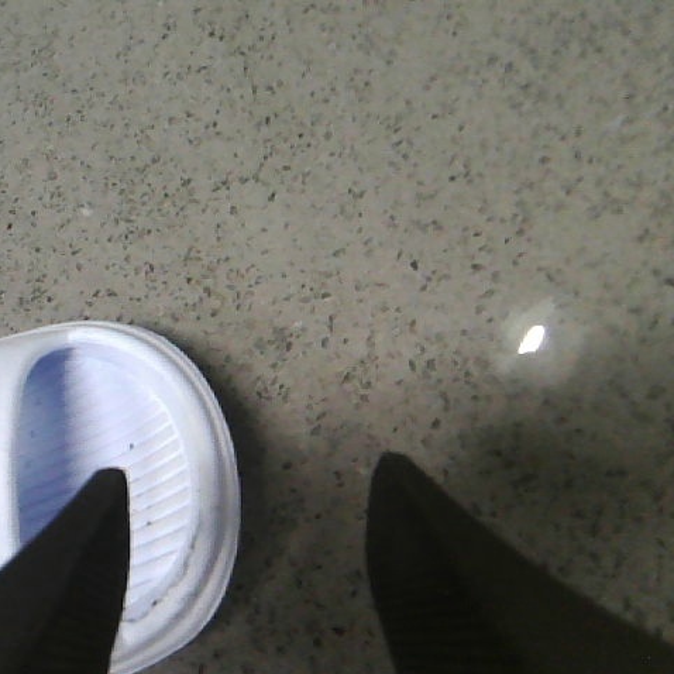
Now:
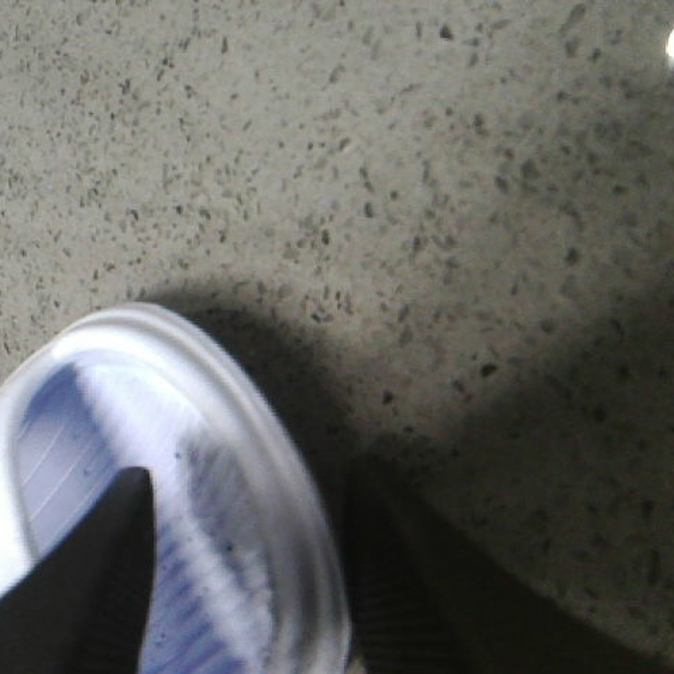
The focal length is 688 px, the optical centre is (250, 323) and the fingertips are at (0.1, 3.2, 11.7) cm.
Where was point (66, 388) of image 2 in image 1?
[53, 364]
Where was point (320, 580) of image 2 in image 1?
[221, 555]
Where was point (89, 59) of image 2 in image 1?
[165, 150]
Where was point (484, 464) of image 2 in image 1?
[333, 530]
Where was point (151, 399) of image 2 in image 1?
[129, 397]
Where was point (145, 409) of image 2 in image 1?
[120, 402]
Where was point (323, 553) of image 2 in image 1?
[231, 538]
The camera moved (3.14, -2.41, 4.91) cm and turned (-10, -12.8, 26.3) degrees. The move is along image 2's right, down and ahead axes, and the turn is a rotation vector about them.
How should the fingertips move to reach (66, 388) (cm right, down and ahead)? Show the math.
Match in image 1: (53, 364)
Lens distortion: small
Corrected for the turn = (53, 364) rotated by (10, 12.8, -26.3) degrees = (218, 294)
Parallax in x = 218 - 66 = 152 px
Pixels from centre = 218 - 250 = -32 px
Depth = (focal length × move right - pixels from centre × move ahead) / parallax = (688 × 3.14 - (-32) × 4.91) / 152 = (2160.32 - (-157.12)) / 152 = 2317.44 / 152 = 15.2 cm
Right of the camera = (x - centre x) × depth / focal length = (66 - 250) × 15.2 / 688 = -4.1 cm
Down from the camera = (y - centre y) × depth / focal length = (388 - 323) × 15.2 / 688 = 1.4 cm
From the fingertips = (right, down, depth) - fingertips = (-4.1, 1.4, 15.2) - (0.1, 3.2, 11.7) = (-4.2, -1.8, 3.5) cm
Between the fingers? no
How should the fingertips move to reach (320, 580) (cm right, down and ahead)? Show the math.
Match in image 1: (221, 555)
Lens distortion: small
Corrected for the turn = (221, 555) rotated by (10, 12.8, -26.3) degrees = (448, 390)
Parallax in y = 390 - 580 = -190 px
Pixels from centre = 390 - 323 = 67 px
Depth = (focal length × move down - pixels from centre × move ahead) / parallax = (688 × (-2.41) - 67 × 4.91) / (-190) = (-1658.08 - 328.97) / (-190) = -1987.05 / (-190) = 10.5 cm
Right of the camera = (x - centre x) × depth / focal length = (320 - 250) × 10.5 / 688 = 1.1 cm
Down from the camera = (y - centre y) × depth / focal length = (580 - 323) × 10.5 / 688 = 3.9 cm
From the fingertips = (right, down, depth) - fingertips = (1.1, 3.9, 10.5) - (0.1, 3.2, 11.7) = (1.0, 0.7, -1.2) cm
Between the fingers? yes
